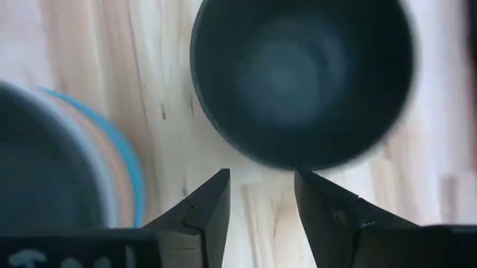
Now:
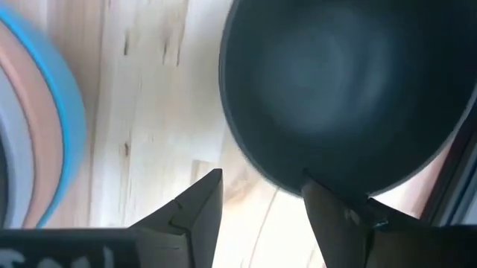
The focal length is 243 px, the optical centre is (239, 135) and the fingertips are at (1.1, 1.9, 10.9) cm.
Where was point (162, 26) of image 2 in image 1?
[184, 91]
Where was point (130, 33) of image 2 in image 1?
[164, 102]
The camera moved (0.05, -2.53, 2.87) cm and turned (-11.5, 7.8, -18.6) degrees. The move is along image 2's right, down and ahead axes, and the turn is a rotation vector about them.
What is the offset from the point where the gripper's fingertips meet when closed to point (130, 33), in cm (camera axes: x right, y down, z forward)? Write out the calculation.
Match in image 1: (164, 102)
Lens distortion: small
Corrected for the turn = (164, 102) rotated by (11.5, -7.8, 18.6) degrees = (145, 17)
Parallax in y = 17 - 33 = -16 px
Pixels from centre = 17 - 135 = -118 px
Depth = (focal length * move down - pixels from centre * move ahead) / parallax = (243 * (-2.53) - (-118) * 2.87) / (-16) = (-614.79 - (-338.66)) / (-16) = -276.13 / (-16) = 17.3 cm
Right of the camera = (x - centre x) * depth / focal length = (130 - 239) * 17.3 / 243 = -7.8 cm
Down from the camera = (y - centre y) * depth / focal length = (33 - 135) * 17.3 / 243 = -7.3 cm
Offset = (right, down, depth) - fingertips = (-7.8, -7.3, 17.3) - (1.1, 1.9, 10.9) = (-8.9, -9.2, 6.4) cm
Would the fingertips close on that exact spot? no
